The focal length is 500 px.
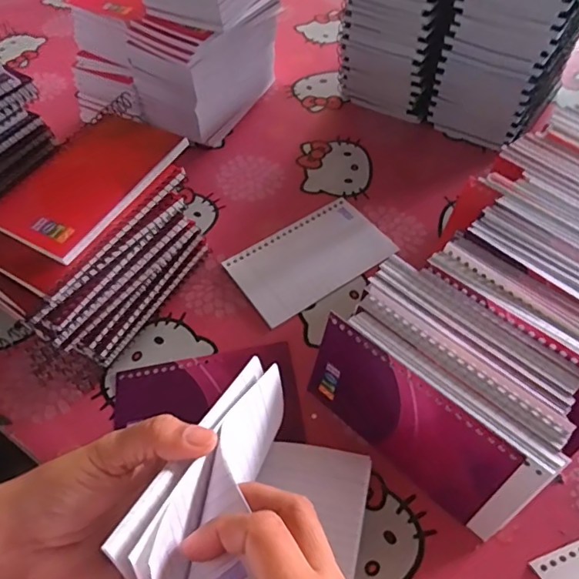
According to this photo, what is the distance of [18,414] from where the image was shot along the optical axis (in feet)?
1.194

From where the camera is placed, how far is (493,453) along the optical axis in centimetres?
26.2

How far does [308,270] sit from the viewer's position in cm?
41.7

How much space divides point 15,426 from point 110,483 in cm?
16.7

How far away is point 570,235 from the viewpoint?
332 mm

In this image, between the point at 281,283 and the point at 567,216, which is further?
the point at 281,283

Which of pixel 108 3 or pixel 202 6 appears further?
pixel 108 3

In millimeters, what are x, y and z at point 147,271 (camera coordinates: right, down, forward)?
(-106, -13, 373)

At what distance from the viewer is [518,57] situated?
431mm

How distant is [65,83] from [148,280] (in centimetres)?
37.8

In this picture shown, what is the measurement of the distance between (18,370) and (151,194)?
0.175 m

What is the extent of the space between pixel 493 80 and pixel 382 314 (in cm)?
28.7

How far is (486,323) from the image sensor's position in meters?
0.296

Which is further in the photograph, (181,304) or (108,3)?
(108,3)

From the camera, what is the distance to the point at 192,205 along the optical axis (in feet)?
1.550

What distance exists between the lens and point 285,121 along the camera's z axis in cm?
54.6

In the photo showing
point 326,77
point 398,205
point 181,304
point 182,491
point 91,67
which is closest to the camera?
point 182,491

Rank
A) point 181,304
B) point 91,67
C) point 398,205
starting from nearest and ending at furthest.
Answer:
point 181,304, point 398,205, point 91,67

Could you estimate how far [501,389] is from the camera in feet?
0.890

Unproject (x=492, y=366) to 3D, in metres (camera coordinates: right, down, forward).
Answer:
(0.113, 0.043, 0.279)

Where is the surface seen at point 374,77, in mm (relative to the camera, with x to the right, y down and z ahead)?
(88, -220, 519)

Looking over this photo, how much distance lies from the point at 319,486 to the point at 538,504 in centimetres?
13.6

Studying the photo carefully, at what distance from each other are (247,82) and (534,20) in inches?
10.73
